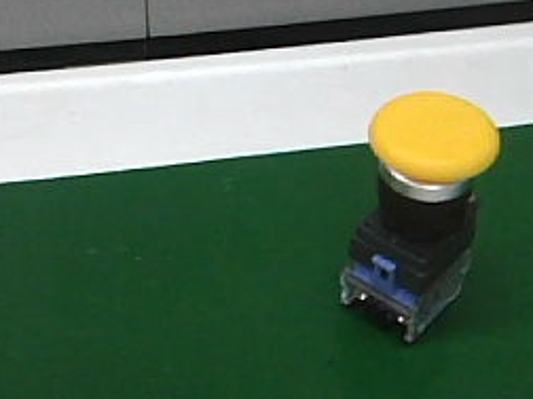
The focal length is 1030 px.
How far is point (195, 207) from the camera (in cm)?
38.5
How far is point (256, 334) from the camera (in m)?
0.34
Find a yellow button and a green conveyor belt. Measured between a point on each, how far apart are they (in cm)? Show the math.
Yellow button: at (432, 138), depth ≈ 29.3 cm
Green conveyor belt: at (28, 351), depth ≈ 33.8 cm
Difference across the image ≈ 13.9 cm
Depth difference = 33.8 − 29.3 = 4.5 cm
Straight-line distance = √(difference across the image² + depth difference²) = √(13.9² + 4.5²) = 14.6 cm
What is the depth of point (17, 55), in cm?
55.1
